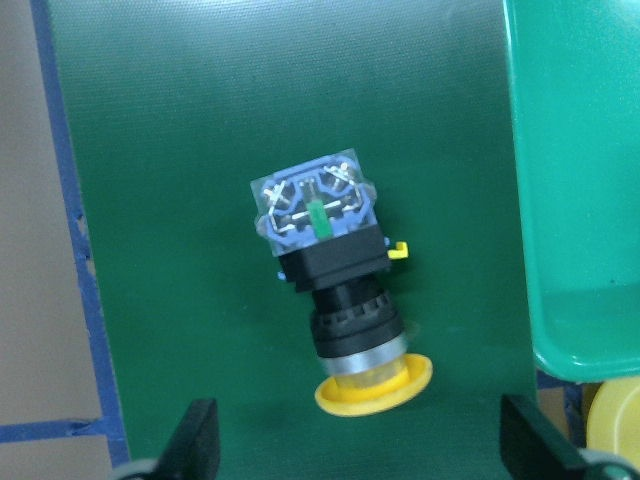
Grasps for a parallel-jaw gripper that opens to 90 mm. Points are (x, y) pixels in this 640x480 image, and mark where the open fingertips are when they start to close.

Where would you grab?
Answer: [[263, 299], [420, 253]]

